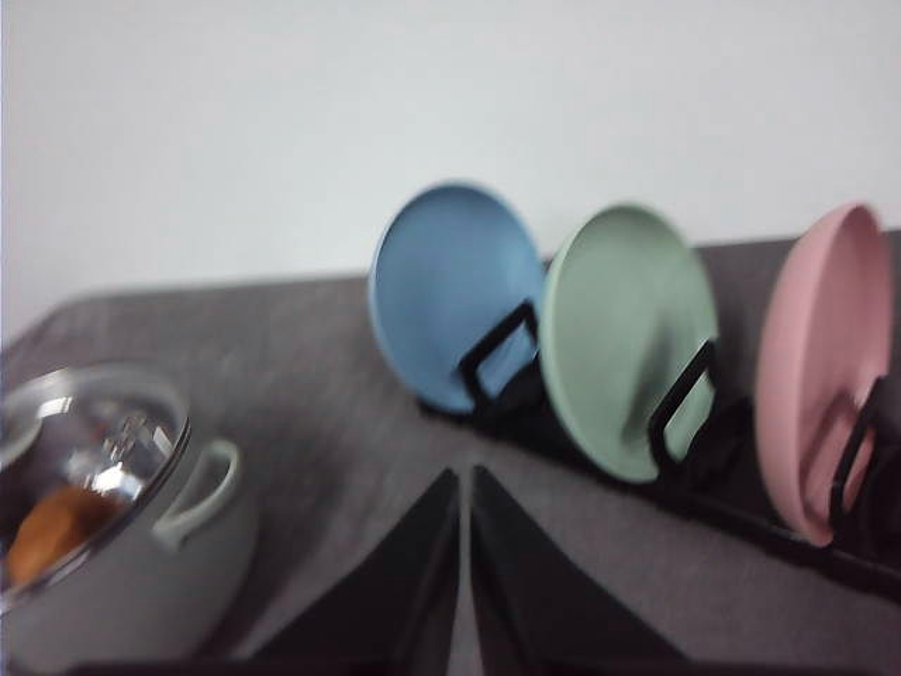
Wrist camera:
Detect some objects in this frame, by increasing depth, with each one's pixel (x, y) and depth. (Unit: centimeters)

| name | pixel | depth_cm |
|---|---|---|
| gray metal pot | [155, 582] | 38.6 |
| pink plate | [825, 341] | 40.9 |
| black dish rack | [718, 483] | 45.6 |
| green plate | [628, 303] | 48.5 |
| blue plate | [455, 261] | 56.8 |

